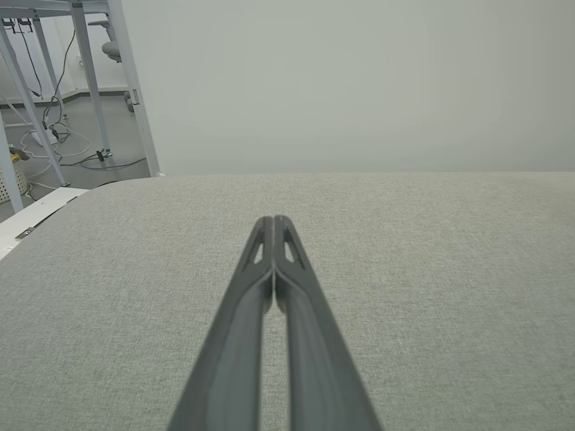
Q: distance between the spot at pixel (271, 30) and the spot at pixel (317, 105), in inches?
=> Around 7.0 inches
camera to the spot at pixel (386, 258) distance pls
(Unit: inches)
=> Around 12.2 inches
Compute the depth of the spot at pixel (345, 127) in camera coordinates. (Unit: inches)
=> Around 26.9 inches
